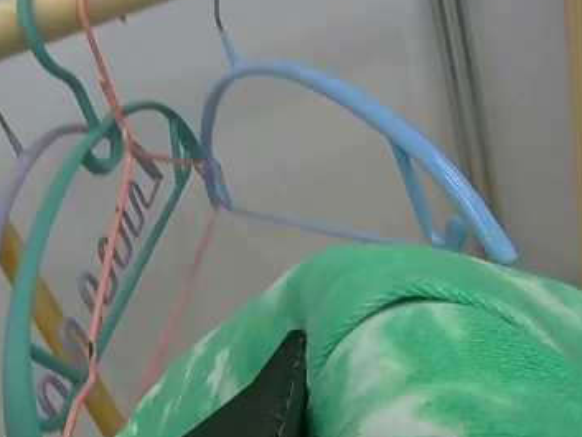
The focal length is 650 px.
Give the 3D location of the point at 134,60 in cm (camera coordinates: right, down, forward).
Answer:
(-14.5, -14.6, 62.1)

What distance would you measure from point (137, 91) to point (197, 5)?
3.98 inches

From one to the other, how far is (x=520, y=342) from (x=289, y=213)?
2.127 ft

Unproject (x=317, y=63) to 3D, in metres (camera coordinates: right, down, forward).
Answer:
(0.030, -0.171, 0.728)

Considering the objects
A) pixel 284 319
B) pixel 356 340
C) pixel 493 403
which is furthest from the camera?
pixel 284 319

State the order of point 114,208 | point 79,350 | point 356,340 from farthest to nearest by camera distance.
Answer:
1. point 114,208
2. point 79,350
3. point 356,340

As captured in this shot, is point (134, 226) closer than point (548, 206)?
Yes

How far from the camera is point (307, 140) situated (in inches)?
29.19

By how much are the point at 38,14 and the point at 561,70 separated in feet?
1.932

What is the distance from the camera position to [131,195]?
631 mm

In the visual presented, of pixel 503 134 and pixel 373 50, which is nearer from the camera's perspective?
pixel 373 50

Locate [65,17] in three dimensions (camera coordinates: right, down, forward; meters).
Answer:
(-0.120, -0.107, 0.361)

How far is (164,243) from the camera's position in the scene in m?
0.671

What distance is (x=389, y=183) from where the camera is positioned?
82.2 centimetres

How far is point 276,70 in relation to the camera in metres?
0.392

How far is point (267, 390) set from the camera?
10.4 centimetres

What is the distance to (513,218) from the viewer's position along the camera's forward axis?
89.6cm

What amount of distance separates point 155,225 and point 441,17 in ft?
1.422

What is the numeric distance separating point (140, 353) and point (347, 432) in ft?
2.035

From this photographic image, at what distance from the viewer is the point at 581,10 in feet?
1.901

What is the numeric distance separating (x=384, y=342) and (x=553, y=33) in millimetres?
715

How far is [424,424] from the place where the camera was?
0.277 feet

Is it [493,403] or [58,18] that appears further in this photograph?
[58,18]
